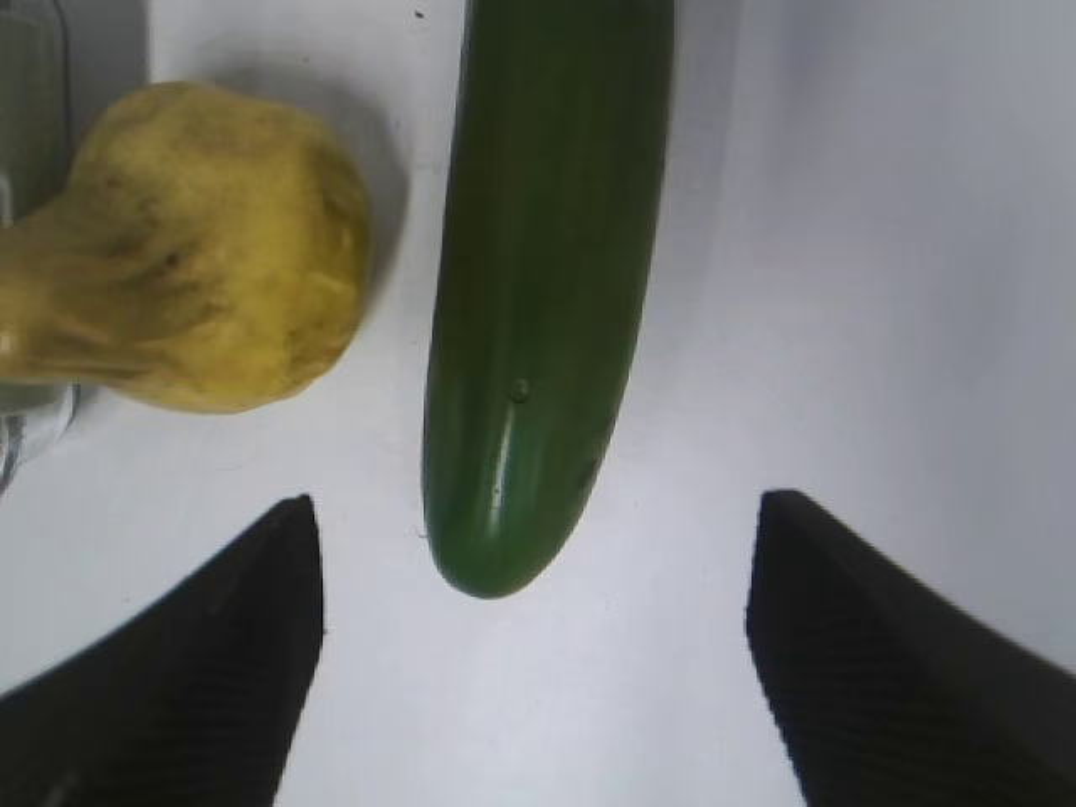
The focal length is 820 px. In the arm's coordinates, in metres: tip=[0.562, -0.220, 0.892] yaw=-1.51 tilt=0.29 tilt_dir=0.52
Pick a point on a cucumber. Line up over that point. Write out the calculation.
Cucumber: pixel (547, 286)
Where the gripper would land: (565, 440)
Error right in the picture ≈ -0.004 m
Error up in the picture ≈ 0.034 m
Picture right, in the arm's axes = (cos(yaw), sin(yaw)) = (cos(-1.51), sin(-1.51)) = (0.061, -0.998)
Picture up, in the arm's axes = (-sin(yaw), cos(yaw)) = (0.998, 0.061)
Move = error right × picture right + error up × picture up = -0.004 × (0.061, -0.998) + 0.034 × (0.998, 0.061) = (0.034, 0.006) m
Goal = tip + move = (0.562, -0.220) + (0.034, 0.006) = (0.596, -0.214) m
Distance to move = √(0.034² + 0.006²) = 0.035 m
Lined up before the move (within 0.02 m)? 0.035 ≥ 0.02, so no
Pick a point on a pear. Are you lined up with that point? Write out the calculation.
Pear: pixel (204, 253)
Where the gripper would land: (565, 440)
Error right in the picture ≈ -0.068 m
Error up in the picture ≈ 0.041 m
Picture right, in the arm's axes = (cos(yaw), sin(yaw)) = (cos(-1.51), sin(-1.51)) = (0.061, -0.998)
Picture up, in the arm's axes = (-sin(yaw), cos(yaw)) = (0.998, 0.061)
Move = error right × picture right + error up × picture up = -0.068 × (0.061, -0.998) + 0.041 × (0.998, 0.061) = (0.037, 0.070) m
Goal = tip + move = (0.562, -0.220) + (0.037, 0.070) = (0.599, -0.150) m
Distance to move = √(0.037² + 0.070²) = 0.079 m
Lined up (within 0.02 m)? 0.079 ≥ 0.02, so no
